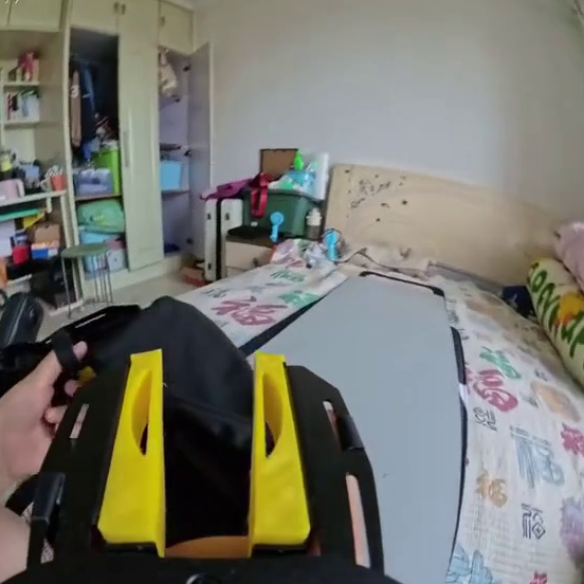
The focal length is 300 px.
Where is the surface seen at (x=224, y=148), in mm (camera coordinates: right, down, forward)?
(-642, -1588, 3100)

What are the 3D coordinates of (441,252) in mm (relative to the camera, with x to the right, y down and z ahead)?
(1241, -366, 2405)

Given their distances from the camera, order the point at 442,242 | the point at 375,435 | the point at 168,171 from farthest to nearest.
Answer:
the point at 168,171, the point at 442,242, the point at 375,435

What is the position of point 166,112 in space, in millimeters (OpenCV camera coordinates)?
(-1286, -2175, 3047)

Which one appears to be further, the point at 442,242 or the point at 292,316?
the point at 442,242

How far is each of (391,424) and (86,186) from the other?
9.791ft

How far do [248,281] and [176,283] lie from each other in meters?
1.846

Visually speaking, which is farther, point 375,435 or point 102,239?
point 102,239

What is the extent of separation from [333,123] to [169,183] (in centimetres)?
186.4

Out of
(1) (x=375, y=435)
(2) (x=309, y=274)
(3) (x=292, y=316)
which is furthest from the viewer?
(2) (x=309, y=274)

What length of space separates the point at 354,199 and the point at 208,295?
185.3 cm

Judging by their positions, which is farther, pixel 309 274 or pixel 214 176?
pixel 214 176

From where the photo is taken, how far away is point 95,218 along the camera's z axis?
2458 mm

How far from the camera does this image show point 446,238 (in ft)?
7.795

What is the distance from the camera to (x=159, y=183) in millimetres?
2981

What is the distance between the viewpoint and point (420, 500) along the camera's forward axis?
1.357 ft

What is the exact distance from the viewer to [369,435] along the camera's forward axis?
0.552m

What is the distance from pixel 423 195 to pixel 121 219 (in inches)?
109.15

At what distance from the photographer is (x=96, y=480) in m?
0.051

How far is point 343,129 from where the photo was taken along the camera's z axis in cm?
261.4

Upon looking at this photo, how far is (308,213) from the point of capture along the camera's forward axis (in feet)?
8.741

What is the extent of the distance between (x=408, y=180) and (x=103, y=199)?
2.758 metres

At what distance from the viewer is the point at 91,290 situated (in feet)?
8.185
